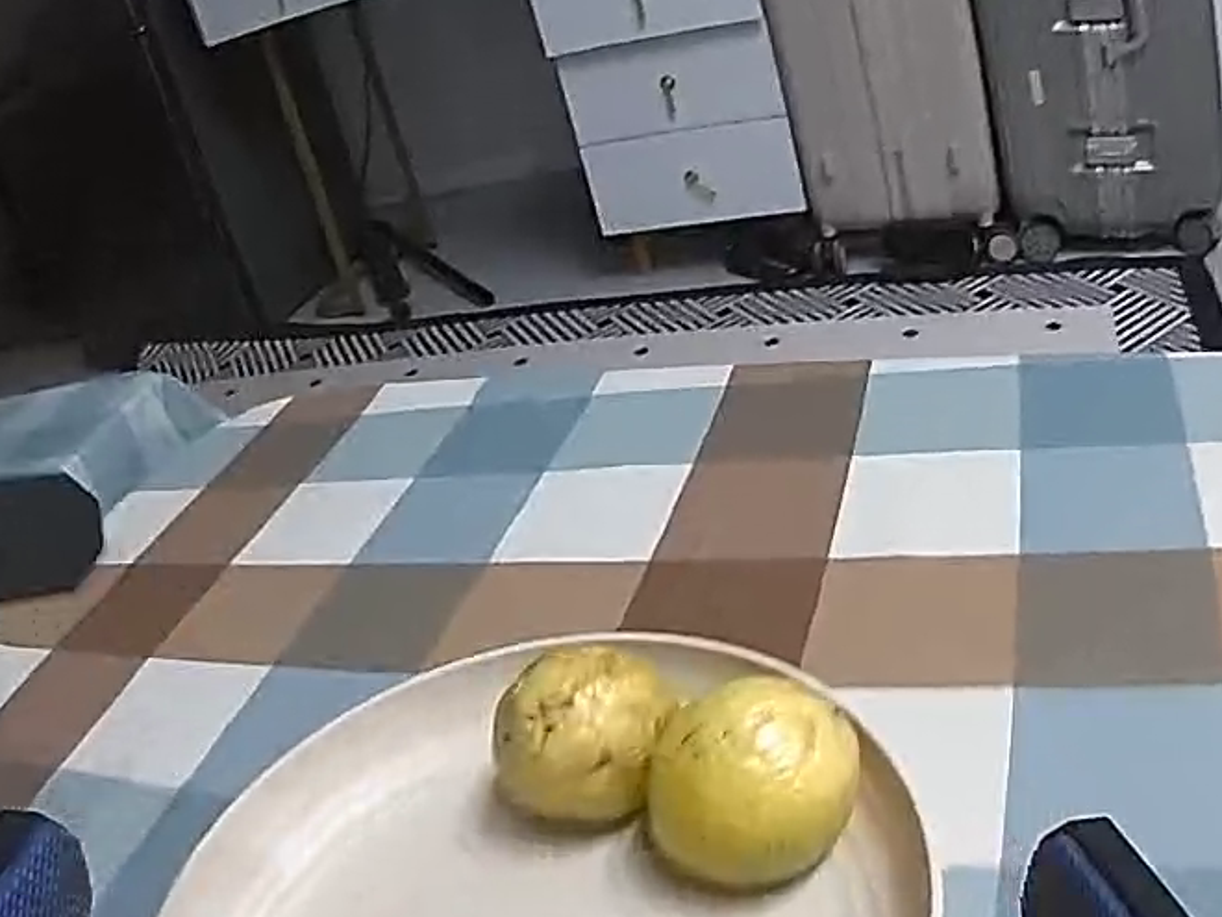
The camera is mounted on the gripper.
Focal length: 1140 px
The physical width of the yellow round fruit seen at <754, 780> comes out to two inches.
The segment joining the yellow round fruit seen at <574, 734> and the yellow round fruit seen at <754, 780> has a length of two inches.
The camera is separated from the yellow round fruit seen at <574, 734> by eleven inches.
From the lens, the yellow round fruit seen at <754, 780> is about ten inches away.
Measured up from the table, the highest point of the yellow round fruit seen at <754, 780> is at two inches.
